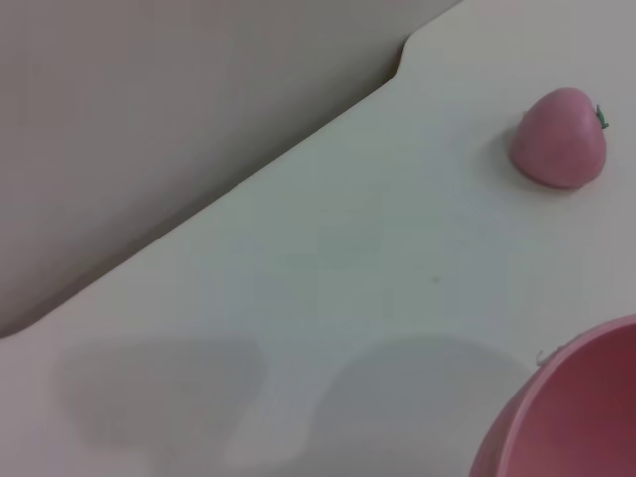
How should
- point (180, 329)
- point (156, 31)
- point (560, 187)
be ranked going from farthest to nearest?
point (560, 187) > point (180, 329) > point (156, 31)

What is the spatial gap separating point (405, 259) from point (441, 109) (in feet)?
0.45

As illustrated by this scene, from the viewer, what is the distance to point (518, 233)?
0.40 meters

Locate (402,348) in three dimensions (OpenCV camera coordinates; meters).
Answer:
(0.052, 0.061, 0.346)

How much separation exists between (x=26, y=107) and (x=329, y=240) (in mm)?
186

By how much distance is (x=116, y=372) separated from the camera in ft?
1.07

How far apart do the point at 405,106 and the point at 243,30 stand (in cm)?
15.3

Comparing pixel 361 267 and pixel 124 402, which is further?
pixel 361 267

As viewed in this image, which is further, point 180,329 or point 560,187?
point 560,187

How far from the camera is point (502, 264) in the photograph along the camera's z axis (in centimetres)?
38.1

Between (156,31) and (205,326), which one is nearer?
(156,31)

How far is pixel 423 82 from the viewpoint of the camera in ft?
1.53

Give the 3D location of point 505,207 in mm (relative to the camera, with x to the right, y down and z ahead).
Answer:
(130, -23, 406)

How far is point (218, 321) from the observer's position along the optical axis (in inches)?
13.66

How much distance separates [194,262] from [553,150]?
0.24 m

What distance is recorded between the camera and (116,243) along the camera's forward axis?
15.21 inches

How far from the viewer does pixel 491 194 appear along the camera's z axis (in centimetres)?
41.1

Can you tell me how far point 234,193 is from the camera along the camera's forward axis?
39.7cm

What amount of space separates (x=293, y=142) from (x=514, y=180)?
0.530 ft

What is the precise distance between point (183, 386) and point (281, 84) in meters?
0.21

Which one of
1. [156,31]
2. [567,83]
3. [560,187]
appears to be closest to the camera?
[156,31]

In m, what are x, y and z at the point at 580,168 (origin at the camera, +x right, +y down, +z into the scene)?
(0.176, -0.047, 0.399)

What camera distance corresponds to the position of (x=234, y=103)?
1.258ft
